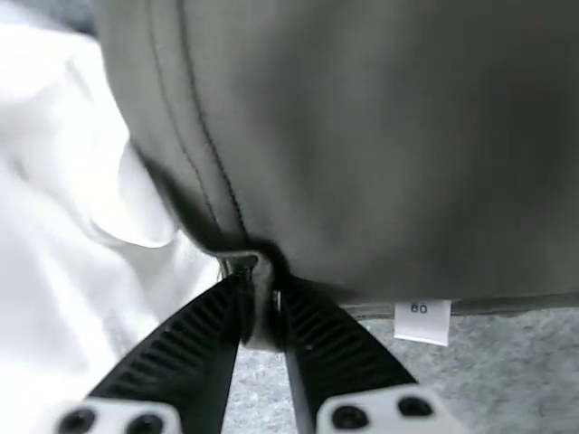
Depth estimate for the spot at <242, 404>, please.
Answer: The camera is separated from the spot at <242, 404> by 15.7 centimeters.
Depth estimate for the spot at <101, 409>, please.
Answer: The camera is separated from the spot at <101, 409> by 7.3 centimeters.
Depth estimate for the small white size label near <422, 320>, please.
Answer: The camera is separated from the small white size label near <422, 320> by 13.7 centimeters.
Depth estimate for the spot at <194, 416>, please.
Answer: The camera is separated from the spot at <194, 416> by 7.7 centimeters.
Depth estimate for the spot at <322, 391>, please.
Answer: The camera is separated from the spot at <322, 391> by 8.3 centimeters.
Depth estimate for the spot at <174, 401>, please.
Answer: The camera is separated from the spot at <174, 401> by 8.0 centimeters.
